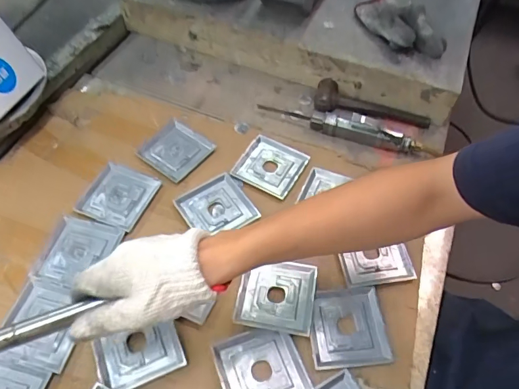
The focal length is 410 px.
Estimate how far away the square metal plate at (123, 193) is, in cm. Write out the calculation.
Opposite edges: (134, 170), (99, 222)
True size ≈ 8.8 cm
Size in the image = √((134 − 99)² + (222 − 170)²) = 63 px
Depth = focal length × true size ÷ size in the image = 410 × 8.8 ÷ 63 = 57.3 cm
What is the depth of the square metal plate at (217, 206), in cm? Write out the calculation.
Opposite edges: (187, 224), (245, 194)
True size ≈ 9.2 cm
Size in the image = √((245 − 187)² + (224 − 194)²) = 65 px
Depth = focal length × true size ÷ size in the image = 410 × 9.2 ÷ 65 = 58.0 cm
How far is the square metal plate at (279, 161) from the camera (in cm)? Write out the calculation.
Opposite edges: (243, 153), (297, 179)
True size ≈ 9.1 cm
Size in the image = √((297 − 243)² + (179 − 153)²) = 60 px
Depth = focal length × true size ÷ size in the image = 410 × 9.1 ÷ 60 = 62.2 cm
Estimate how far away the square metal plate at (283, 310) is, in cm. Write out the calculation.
Opposite edges: (238, 288), (314, 301)
True size ≈ 9.2 cm
Size in the image = √((314 − 238)² + (301 − 288)²) = 77 px
Depth = focal length × true size ÷ size in the image = 410 × 9.2 ÷ 77 = 49.0 cm
